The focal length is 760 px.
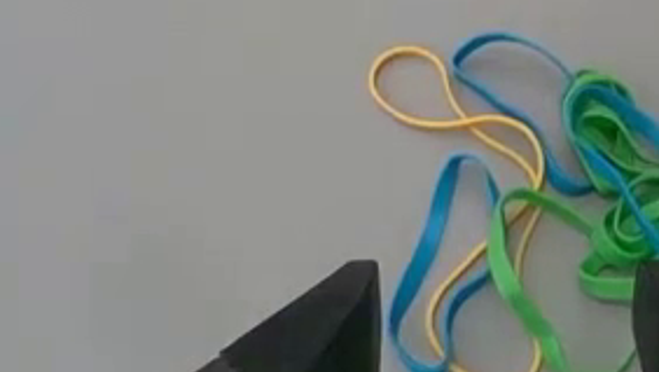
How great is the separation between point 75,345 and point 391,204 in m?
0.11

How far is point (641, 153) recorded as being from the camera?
24.2 centimetres

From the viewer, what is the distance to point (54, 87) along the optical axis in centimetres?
30.2

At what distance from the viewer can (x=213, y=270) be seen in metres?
0.26

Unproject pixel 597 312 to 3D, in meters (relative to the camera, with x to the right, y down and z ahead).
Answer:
(0.083, 0.039, 0.228)

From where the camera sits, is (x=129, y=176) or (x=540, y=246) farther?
(x=129, y=176)

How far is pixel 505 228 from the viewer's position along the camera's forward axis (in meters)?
0.24

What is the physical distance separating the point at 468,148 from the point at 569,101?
0.04 meters

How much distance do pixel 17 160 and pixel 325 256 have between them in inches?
4.73

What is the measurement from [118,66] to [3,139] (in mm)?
48

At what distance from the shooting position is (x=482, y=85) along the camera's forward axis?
0.891 ft

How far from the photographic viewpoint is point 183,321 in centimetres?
24.9

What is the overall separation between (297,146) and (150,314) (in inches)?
2.93

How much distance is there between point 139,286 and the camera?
0.844 feet

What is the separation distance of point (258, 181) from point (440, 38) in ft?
0.29

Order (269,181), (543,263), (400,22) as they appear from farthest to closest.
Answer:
(400,22) → (269,181) → (543,263)

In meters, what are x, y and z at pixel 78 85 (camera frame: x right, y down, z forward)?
(-0.093, -0.038, 0.300)

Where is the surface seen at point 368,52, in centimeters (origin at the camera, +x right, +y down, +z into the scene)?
(1.5, -5.1, 28.8)

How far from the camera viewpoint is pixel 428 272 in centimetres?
24.3

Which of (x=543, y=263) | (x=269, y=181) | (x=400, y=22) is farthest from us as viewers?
(x=400, y=22)

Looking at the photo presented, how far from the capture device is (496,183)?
0.25m

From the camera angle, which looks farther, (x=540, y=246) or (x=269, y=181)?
(x=269, y=181)
